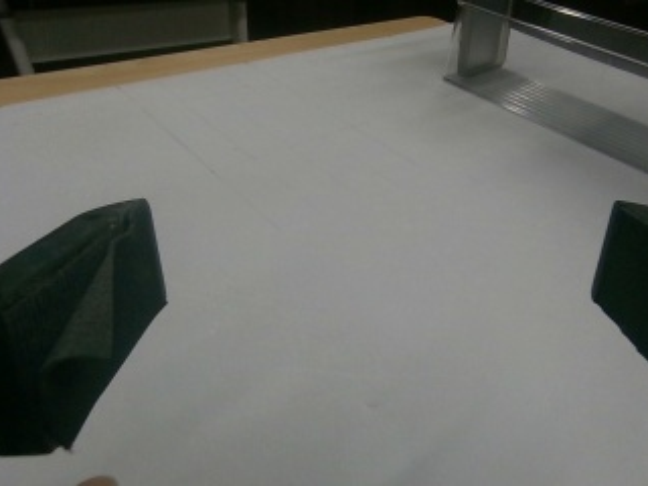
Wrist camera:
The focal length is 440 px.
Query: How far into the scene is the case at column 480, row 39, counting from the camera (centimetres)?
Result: 43 centimetres.
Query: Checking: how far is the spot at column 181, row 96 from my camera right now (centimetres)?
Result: 37 centimetres.
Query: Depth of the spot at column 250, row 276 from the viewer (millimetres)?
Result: 223 millimetres.
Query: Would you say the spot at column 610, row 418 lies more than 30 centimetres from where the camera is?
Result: Nope.
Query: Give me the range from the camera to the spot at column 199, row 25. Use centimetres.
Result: 175 centimetres.
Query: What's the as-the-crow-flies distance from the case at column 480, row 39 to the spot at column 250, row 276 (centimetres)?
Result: 36 centimetres.
